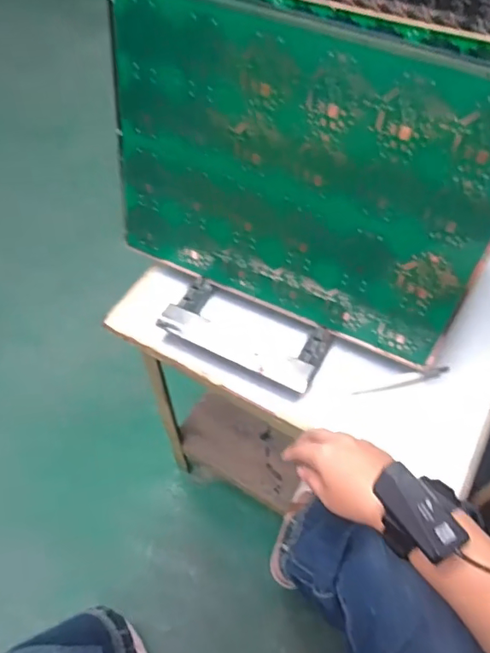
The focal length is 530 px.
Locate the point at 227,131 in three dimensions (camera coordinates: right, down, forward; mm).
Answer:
(-18, -200, 546)

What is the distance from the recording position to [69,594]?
945 millimetres

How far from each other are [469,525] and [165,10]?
519 millimetres

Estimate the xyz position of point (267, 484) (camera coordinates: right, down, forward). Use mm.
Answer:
(38, 269, 890)

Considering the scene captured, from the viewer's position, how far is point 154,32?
51.4 cm

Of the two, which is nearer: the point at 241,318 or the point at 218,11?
the point at 218,11

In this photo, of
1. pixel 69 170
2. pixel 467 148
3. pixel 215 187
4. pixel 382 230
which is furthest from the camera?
pixel 69 170

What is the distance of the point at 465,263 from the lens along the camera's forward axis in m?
0.508

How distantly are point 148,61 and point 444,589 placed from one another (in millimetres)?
547

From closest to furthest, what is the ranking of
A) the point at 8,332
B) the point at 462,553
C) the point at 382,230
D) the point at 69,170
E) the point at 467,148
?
the point at 462,553, the point at 467,148, the point at 382,230, the point at 8,332, the point at 69,170

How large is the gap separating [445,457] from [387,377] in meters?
0.111

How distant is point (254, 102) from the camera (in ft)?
1.686

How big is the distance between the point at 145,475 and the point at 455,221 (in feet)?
2.537

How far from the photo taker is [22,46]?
74.70 inches

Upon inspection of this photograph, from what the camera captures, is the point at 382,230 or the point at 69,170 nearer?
the point at 382,230

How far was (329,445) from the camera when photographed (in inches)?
19.17

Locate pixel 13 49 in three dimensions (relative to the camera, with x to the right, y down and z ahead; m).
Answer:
(-0.824, -0.981, 1.889)

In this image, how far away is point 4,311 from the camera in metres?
1.274

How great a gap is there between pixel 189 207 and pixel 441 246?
28.8 centimetres

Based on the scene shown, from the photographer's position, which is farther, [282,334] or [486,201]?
[282,334]

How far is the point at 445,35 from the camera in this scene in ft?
1.742

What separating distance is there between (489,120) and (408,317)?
0.217m

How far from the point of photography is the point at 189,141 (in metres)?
0.575
